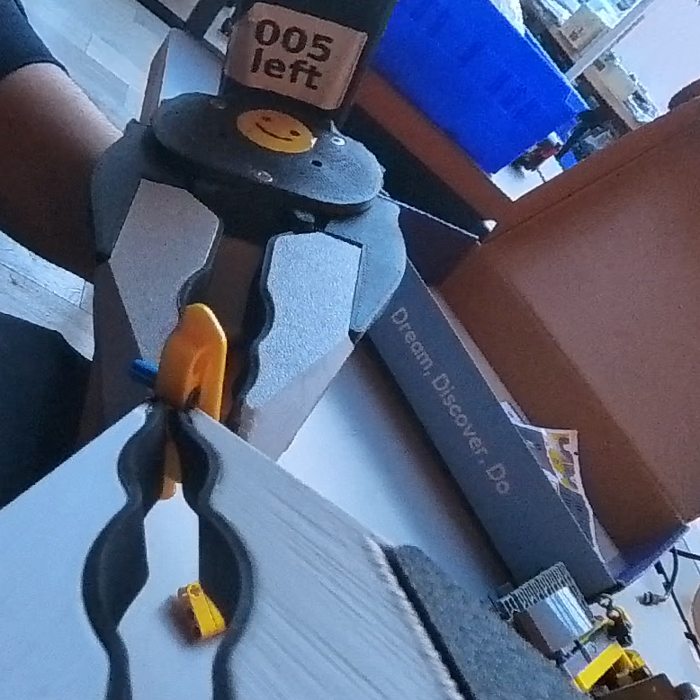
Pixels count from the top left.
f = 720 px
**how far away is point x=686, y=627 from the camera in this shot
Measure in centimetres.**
~70 centimetres

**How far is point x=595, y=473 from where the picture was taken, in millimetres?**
~707 millimetres

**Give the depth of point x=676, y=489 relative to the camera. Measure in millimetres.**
~684 millimetres

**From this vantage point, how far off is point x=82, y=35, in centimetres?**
~221 centimetres

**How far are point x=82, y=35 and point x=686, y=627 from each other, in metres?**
~2.19 metres

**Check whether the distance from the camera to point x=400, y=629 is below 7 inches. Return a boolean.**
true

